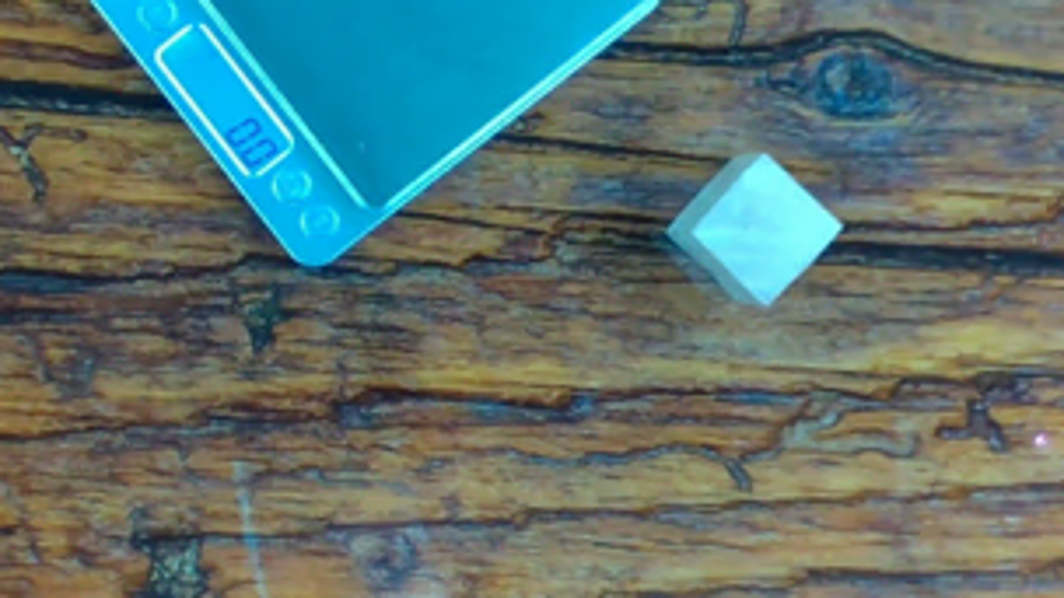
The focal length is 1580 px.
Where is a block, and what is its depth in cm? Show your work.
Pixel: (757, 229)
Edges: (708, 183), (800, 275)
Size in the image = √((800 − 708)² + (275 − 183)²) = 130 px
Real size ≈ 3.4 cm
Depth = focal length × real size ÷ size in the image = 1580 × 3.4 ÷ 130 = 41.3 cm
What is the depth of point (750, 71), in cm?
44.3
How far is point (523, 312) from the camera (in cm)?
44.2
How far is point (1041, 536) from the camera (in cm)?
44.6
